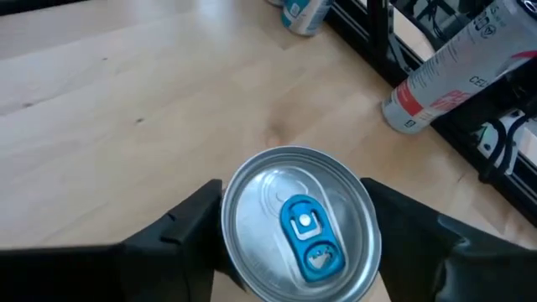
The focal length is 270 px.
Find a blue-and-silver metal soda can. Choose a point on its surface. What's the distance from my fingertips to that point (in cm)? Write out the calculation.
Where the fingertips would meet: pixel (292, 195), depth ≈ 10.9 cm
Blue-and-silver metal soda can: pixel (297, 16), depth ≈ 31.8 cm
Ahead = object depth - fingertip depth = 31.8 - 10.9 = 20.9 cm
Right of the fingertips ≈ 2.7 cm
Down from the fingertips ≈ -17.4 cm
Distance = √(ahead² + right² + down²) = √(20.9² + 2.7² + (-17.4)²) = 27.3 cm
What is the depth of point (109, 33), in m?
0.251
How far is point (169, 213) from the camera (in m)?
0.078
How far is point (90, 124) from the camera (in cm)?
20.7
